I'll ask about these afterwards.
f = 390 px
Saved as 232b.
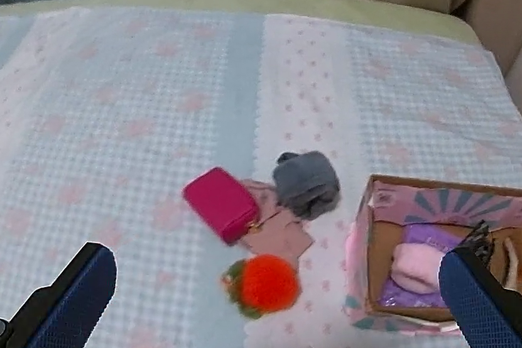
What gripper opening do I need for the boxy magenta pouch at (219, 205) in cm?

10.1

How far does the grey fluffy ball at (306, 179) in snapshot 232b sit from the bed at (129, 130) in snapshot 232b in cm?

31.6

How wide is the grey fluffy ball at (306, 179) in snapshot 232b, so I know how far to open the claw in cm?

8.9

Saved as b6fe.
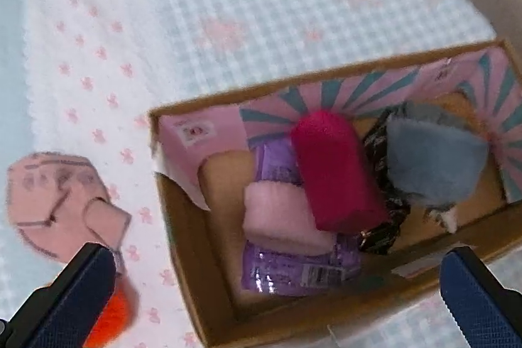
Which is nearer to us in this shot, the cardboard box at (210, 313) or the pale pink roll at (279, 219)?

cardboard box

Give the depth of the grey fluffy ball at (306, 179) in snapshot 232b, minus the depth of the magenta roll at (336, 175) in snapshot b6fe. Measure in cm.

21.7

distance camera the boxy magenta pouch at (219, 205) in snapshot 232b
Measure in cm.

51.0

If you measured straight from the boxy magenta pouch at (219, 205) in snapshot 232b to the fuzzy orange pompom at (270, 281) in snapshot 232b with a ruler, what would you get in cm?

12.3

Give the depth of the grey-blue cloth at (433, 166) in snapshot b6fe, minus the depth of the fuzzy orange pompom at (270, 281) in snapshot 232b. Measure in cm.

-19.0

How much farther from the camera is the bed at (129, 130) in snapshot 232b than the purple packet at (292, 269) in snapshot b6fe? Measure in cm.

30.5

